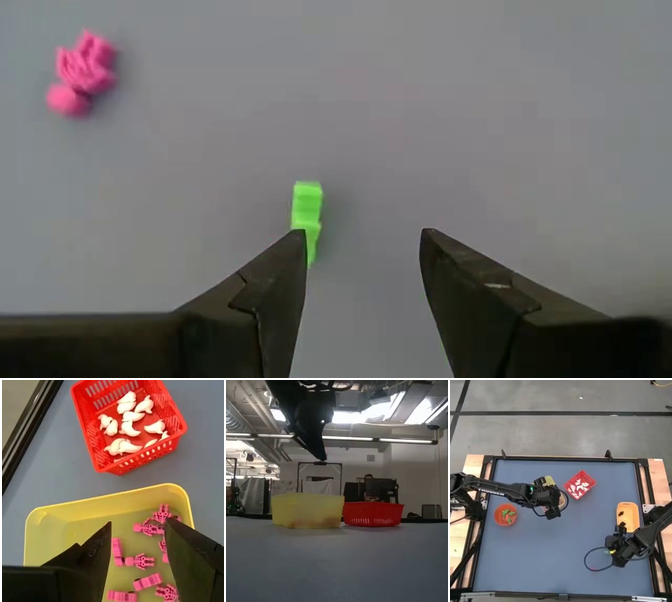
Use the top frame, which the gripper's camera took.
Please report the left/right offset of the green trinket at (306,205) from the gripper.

2.2 cm left

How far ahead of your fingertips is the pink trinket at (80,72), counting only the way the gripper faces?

4.6 cm

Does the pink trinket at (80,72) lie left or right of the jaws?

left

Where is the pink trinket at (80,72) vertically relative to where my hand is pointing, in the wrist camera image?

5.2 cm up

